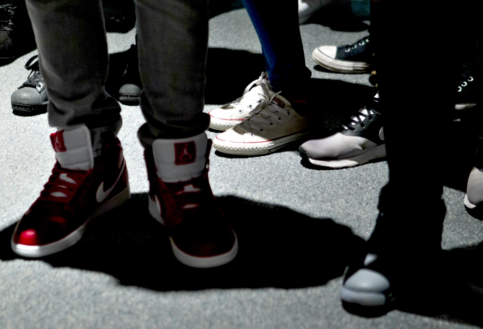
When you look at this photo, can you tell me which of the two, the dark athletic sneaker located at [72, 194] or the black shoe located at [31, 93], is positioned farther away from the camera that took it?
The black shoe, by depth.
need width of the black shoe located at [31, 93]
The black shoe located at [31, 93]: about 0.09 m.
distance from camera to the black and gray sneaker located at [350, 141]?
1.28 m or so.
